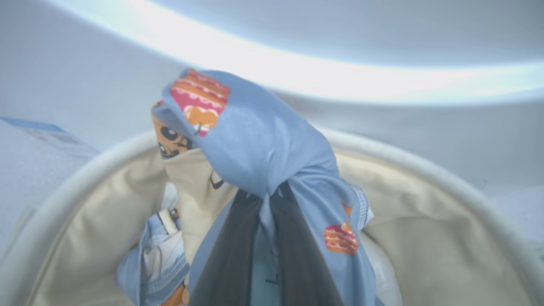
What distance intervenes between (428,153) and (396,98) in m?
0.069

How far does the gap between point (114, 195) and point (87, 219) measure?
0.023 metres

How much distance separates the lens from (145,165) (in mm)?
165

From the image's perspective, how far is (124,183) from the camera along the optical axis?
0.526ft

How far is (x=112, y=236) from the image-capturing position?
16.5 centimetres

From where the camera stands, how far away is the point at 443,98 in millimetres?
120

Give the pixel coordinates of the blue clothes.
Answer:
[259,140]

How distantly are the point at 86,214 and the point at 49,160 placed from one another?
0.310m

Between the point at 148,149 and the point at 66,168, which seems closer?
the point at 148,149

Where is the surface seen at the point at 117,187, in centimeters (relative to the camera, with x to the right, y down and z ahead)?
(-11.5, 2.9, 15.8)

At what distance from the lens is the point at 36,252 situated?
12.3cm

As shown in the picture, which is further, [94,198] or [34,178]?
[34,178]

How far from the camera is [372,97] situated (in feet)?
0.429

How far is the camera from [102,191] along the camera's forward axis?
6.00 inches

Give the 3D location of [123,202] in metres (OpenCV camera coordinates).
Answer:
(-0.116, 0.043, 0.165)

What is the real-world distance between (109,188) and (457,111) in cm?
24.1

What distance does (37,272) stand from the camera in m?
0.123

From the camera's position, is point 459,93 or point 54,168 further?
point 54,168
